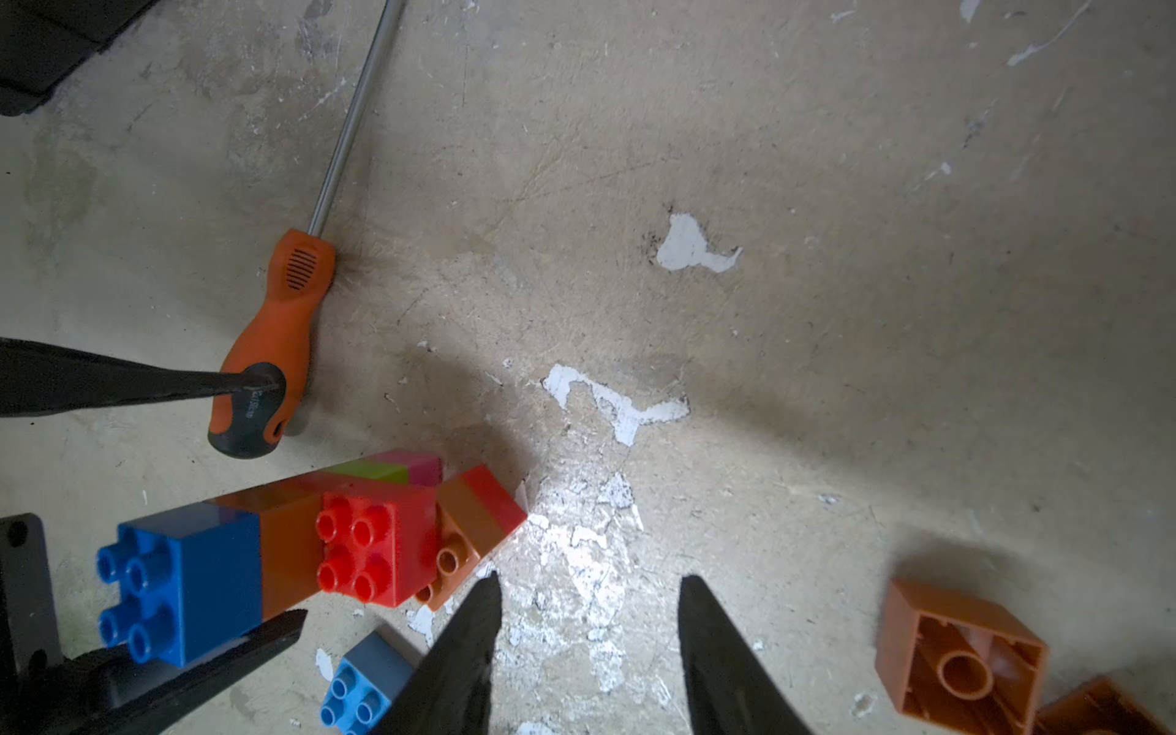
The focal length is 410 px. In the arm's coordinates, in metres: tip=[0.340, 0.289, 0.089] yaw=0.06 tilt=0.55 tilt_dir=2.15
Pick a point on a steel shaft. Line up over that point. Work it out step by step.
Steel shaft: pixel (346, 144)
Spot straight below the gripper: (642, 499)
Offset right in the image ~ -0.143 m
Offset up in the image ~ 0.150 m
Image right, in the arm's axes = (cos(yaw), sin(yaw)) = (cos(0.06), sin(0.06)) = (0.998, 0.060)
Image up, in the arm's axes = (-sin(yaw), cos(yaw)) = (-0.060, 0.998)
Move = offset right * image right + offset up * image up = -0.143 * (0.998, 0.060) + 0.150 * (-0.060, 0.998) = (-0.152, 0.141) m
Target = tip + move = (0.340, 0.289) + (-0.152, 0.141) = (0.188, 0.430) m
Length of the move = sqrt((-0.152)**2 + 0.141**2) = 0.207 m
Lined up before the move (within 0.02 m)? 0.207 >= 0.02, so no
